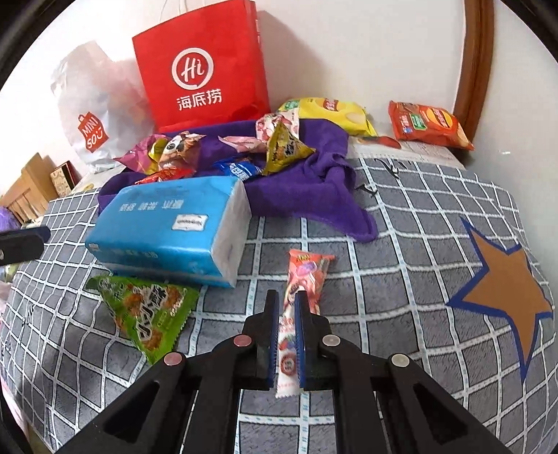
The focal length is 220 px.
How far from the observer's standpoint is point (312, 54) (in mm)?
358

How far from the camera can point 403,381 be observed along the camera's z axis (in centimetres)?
5.0

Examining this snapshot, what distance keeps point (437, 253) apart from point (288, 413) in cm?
18.9

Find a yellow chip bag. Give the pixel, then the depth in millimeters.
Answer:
(329,112), 364 millimeters

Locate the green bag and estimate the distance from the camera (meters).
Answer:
(148,312), 0.138 meters

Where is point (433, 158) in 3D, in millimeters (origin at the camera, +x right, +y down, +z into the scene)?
(268, -125, 313)

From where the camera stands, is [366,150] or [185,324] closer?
[185,324]

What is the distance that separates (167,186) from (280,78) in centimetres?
36.9

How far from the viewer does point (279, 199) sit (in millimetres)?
212

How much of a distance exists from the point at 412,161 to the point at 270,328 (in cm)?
31.3

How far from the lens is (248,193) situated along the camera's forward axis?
212 millimetres

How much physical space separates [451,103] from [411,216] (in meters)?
0.43

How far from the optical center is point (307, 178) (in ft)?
0.87

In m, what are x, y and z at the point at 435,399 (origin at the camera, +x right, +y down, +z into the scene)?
(0.048, 0.052, 0.040)

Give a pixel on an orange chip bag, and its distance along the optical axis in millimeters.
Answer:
(427,127), 340 millimeters

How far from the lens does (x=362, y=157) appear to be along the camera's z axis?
301mm

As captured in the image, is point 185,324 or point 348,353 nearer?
point 348,353

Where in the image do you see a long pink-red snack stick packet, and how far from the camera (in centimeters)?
[304,280], 15.6 centimeters

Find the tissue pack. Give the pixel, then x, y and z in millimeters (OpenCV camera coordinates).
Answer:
(166, 228), at (-84, 1, 152)

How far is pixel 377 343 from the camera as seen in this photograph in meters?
0.13

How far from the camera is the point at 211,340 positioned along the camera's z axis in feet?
0.49

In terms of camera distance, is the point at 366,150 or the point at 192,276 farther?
the point at 366,150
